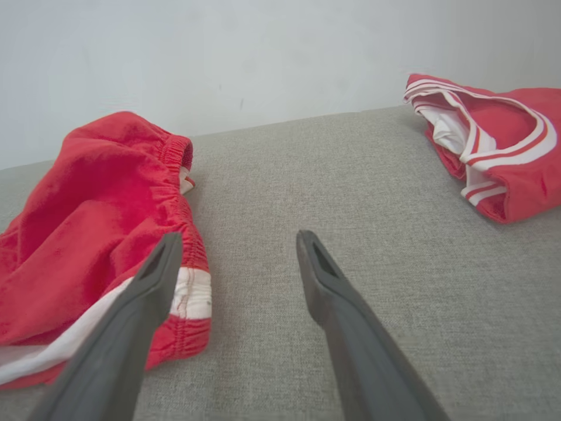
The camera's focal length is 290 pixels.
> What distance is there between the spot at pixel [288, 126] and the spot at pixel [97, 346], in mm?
360 mm.
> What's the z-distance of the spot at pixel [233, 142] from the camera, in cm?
35.9 cm.
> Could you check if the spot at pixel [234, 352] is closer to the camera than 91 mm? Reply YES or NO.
NO.
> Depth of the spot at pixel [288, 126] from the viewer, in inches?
15.2 in.
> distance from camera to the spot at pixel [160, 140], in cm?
21.7 cm.
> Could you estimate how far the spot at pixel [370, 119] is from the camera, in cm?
36.2 cm.
